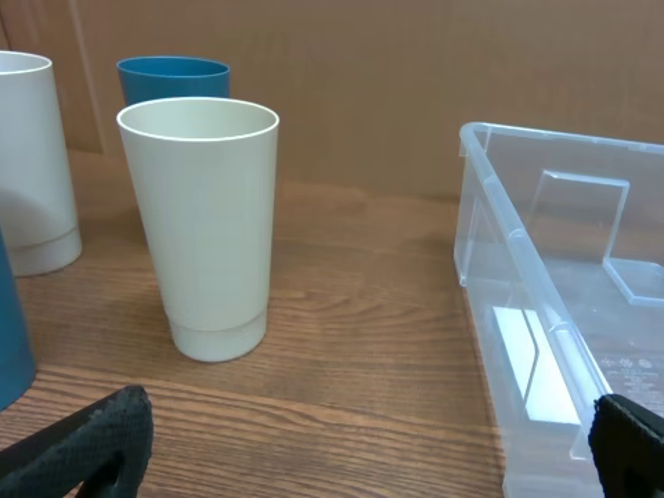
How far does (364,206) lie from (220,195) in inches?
13.18

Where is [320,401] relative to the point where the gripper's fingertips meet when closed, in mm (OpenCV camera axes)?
(-16, 69, 209)

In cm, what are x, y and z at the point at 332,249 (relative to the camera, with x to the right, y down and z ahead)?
(0.2, 0.1, 47.6)

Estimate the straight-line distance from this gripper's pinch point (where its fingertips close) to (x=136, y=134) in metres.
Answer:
0.201

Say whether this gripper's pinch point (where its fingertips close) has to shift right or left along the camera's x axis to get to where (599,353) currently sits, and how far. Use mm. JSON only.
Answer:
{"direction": "right", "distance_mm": 202}

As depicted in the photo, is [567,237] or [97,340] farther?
[567,237]

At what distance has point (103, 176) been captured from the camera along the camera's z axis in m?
0.598

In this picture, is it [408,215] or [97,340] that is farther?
[408,215]

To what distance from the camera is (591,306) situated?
385 mm

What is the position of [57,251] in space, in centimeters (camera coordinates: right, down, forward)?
(-23.7, 0.2, 41.1)

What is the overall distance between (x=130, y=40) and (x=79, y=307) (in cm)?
36.9

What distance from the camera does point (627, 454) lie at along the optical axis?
78 millimetres

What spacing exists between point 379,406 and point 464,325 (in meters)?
0.119

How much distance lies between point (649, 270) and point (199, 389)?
0.437 m

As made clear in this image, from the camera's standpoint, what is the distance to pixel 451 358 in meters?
0.343

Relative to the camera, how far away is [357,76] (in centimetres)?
54.5

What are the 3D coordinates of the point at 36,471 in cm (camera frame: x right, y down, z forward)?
(-4.2, 3.2, 6.8)

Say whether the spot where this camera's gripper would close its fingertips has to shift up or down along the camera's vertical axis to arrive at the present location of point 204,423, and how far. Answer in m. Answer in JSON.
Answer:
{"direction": "down", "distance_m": 0.075}

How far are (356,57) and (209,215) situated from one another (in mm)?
359

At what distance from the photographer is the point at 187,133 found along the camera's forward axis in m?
0.308

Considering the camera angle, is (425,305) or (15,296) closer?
(15,296)

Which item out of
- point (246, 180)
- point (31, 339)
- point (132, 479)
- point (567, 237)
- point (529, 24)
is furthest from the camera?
point (529, 24)

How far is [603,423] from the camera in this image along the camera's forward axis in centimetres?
8.6

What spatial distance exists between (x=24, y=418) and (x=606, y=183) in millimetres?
485

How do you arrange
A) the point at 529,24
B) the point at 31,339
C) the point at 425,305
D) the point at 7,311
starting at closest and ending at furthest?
the point at 7,311
the point at 31,339
the point at 425,305
the point at 529,24

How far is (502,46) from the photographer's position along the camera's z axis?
1.627 ft

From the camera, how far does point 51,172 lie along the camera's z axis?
1.251 ft
